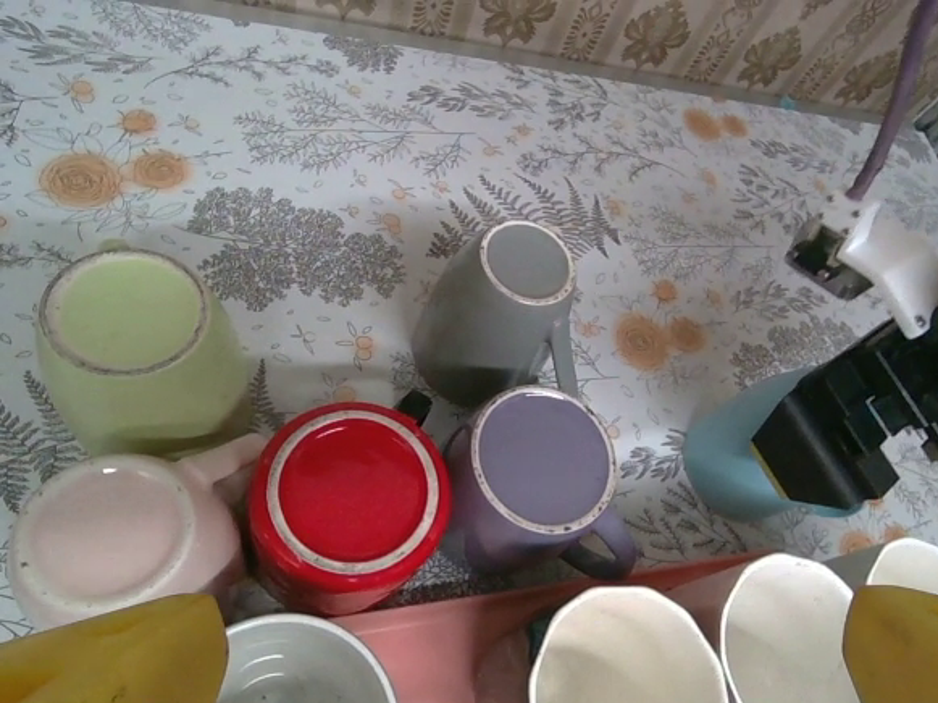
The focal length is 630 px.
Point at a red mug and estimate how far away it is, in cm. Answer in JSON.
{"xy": [351, 505], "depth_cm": 25.9}
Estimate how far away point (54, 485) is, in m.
0.210
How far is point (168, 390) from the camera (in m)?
0.242
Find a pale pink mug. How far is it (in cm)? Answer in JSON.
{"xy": [99, 545], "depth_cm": 20.8}
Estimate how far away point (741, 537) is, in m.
0.418
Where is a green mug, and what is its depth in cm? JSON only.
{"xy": [138, 348], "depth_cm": 23.7}
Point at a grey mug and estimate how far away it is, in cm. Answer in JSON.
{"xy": [504, 299], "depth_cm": 30.5}
